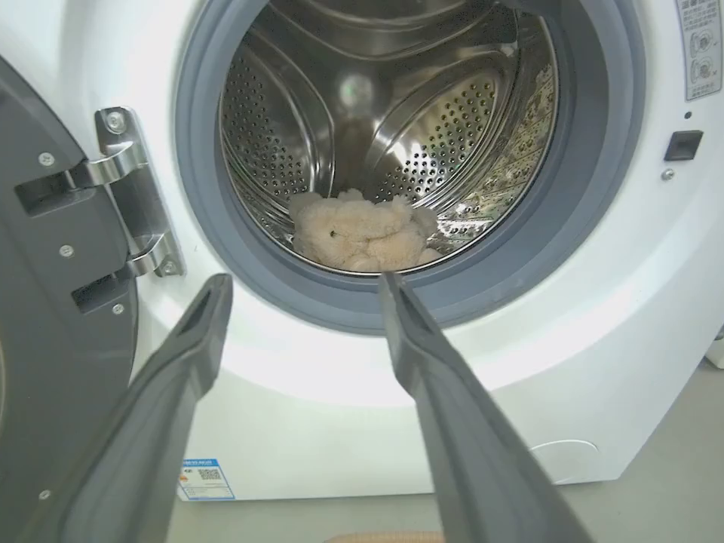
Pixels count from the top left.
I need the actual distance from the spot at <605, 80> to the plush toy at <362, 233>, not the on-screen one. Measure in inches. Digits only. 11.7
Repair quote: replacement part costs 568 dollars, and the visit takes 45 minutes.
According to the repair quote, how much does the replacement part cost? 568 dollars
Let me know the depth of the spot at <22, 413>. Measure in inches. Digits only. 8.4
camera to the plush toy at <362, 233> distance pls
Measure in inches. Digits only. 19.6
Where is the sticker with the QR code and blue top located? It is on the lower left of the white front panel, below the round opening.
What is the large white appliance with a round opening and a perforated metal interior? A front-loading washing machine
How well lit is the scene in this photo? The scene is brightly lit, with strong highlights on the white panel.
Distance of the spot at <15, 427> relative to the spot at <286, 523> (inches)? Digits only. 15.8
